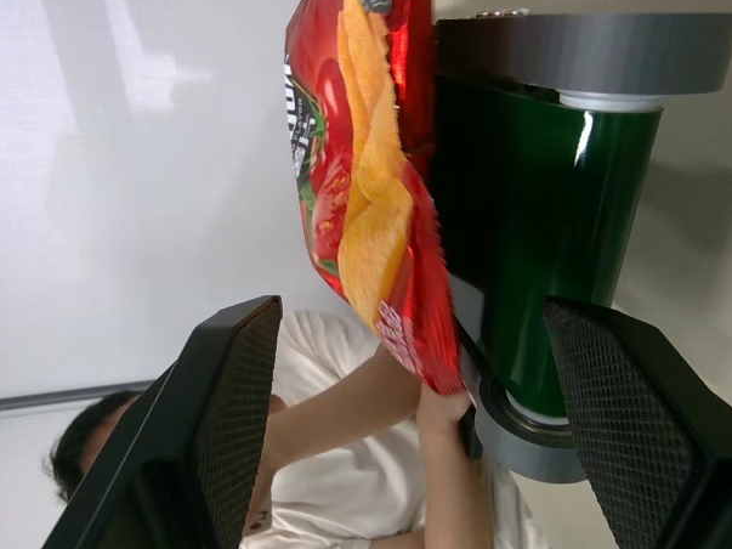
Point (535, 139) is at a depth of 4in.
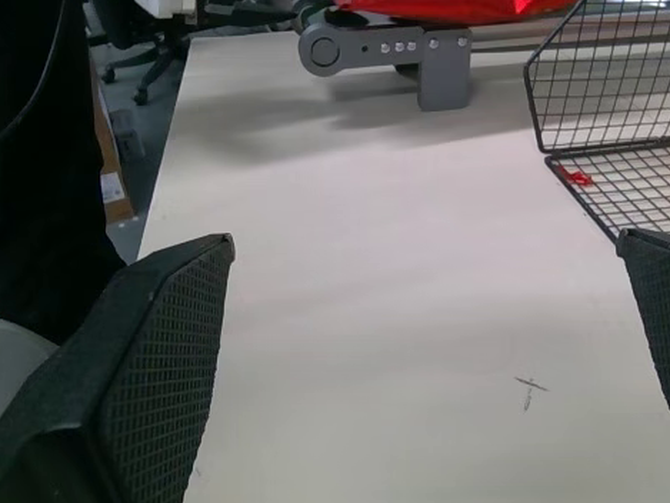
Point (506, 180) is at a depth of 15in.
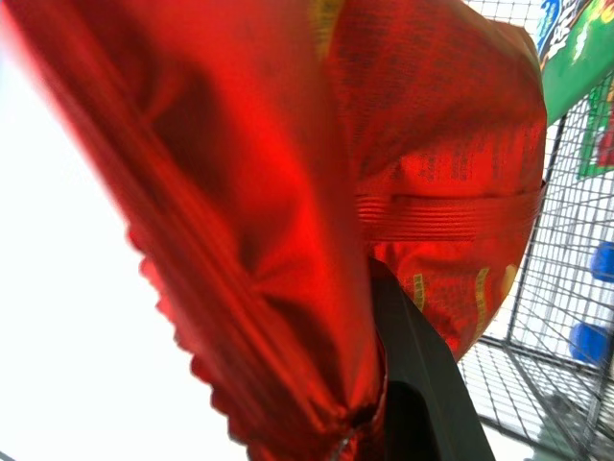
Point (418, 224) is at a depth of 4in.
